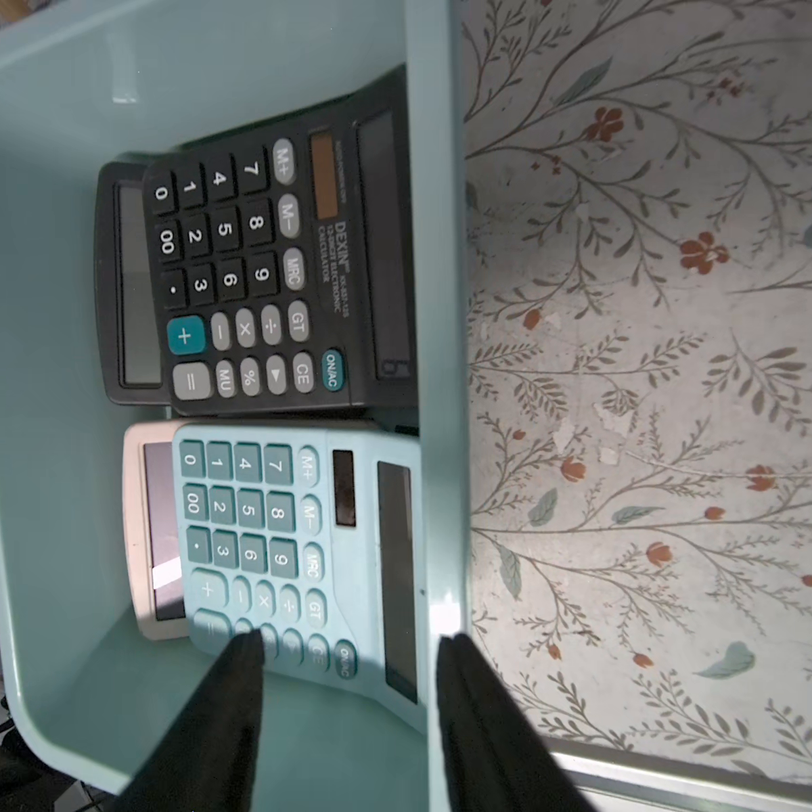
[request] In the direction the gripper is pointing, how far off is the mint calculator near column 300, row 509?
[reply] approximately 0.112 meters
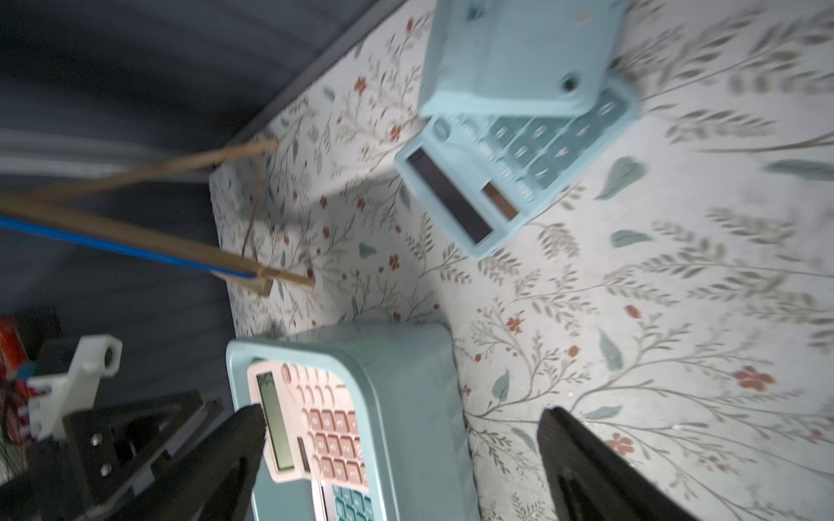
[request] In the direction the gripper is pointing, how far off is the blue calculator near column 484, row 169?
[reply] approximately 0.181 meters
